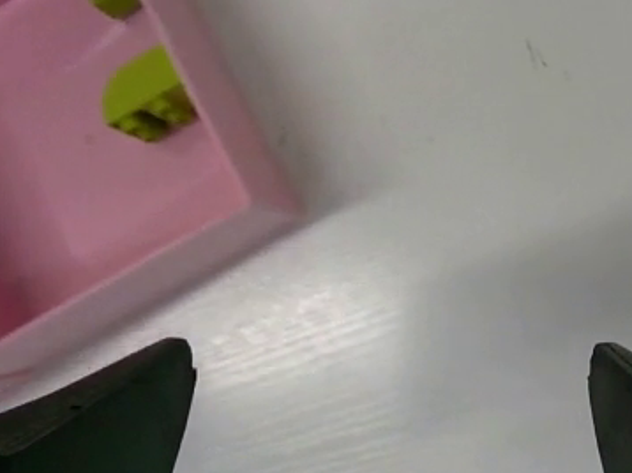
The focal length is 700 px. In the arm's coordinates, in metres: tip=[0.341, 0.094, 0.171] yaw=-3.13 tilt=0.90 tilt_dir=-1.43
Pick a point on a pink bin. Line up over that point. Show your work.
Pink bin: at (7, 226)
Where the gripper would land: (459, 321)
Offset right in the picture ~ -0.213 m
Offset up in the picture ~ 0.042 m
Picture right, in the arm's axes = (cos(yaw), sin(yaw)) = (cos(-3.13), sin(-3.13)) = (-1.000, -0.012)
Picture up, in the arm's axes = (-sin(yaw), cos(yaw)) = (0.012, -1.000)
Move = offset right * picture right + offset up * picture up = -0.213 * (-1.000, -0.012) + 0.042 * (0.012, -1.000) = (0.214, -0.039) m
Target = tip + move = (0.341, 0.094) + (0.214, -0.039) = (0.555, 0.055) m
Distance to move = sqrt(0.214**2 + (-0.039)**2) = 0.218 m
Already lined up (within 0.02 m)? 0.218 >= 0.02, so no
